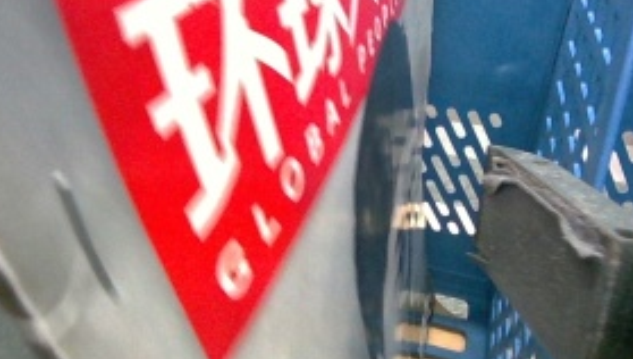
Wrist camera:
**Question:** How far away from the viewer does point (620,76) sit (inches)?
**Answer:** 5.6 inches.

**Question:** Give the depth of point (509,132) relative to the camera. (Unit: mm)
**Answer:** 258 millimetres.

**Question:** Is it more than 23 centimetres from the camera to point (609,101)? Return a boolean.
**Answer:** False

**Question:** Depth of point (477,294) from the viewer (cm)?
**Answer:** 31.0 centimetres.

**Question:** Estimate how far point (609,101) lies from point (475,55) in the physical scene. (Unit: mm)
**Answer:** 99 millimetres.

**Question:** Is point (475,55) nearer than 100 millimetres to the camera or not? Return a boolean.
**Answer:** False

